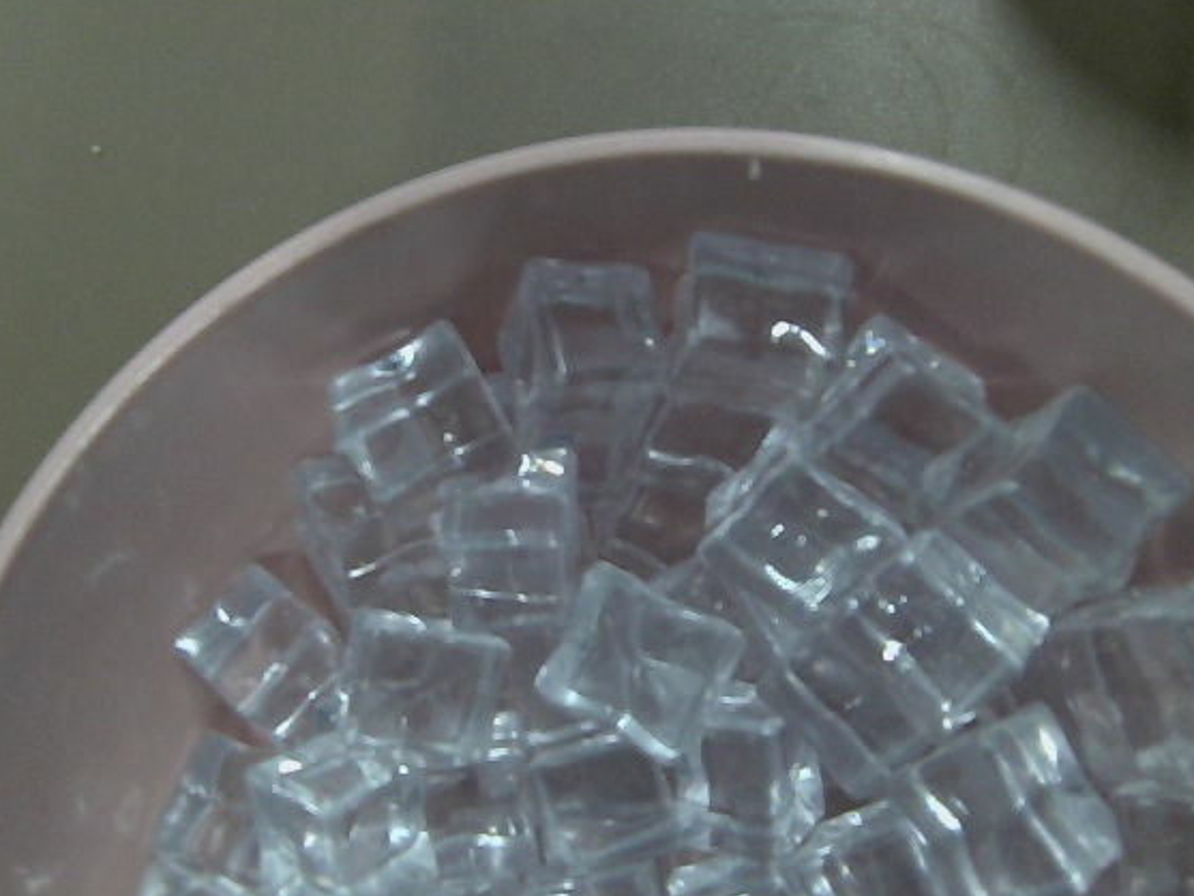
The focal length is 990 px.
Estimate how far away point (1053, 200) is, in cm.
21.6
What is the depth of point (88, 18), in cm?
24.9
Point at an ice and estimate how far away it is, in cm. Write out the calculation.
Pixel: (260, 648)
Endpoints: (214, 605), (322, 706)
Size in pixels = √((322 - 214)² + (706 - 605)²) = 148 px
True size ≈ 2.4 cm
Depth = focal length · true size / size in pixels = 990 · 2.4 / 148 = 16.1 cm
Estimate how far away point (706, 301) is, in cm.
14.6
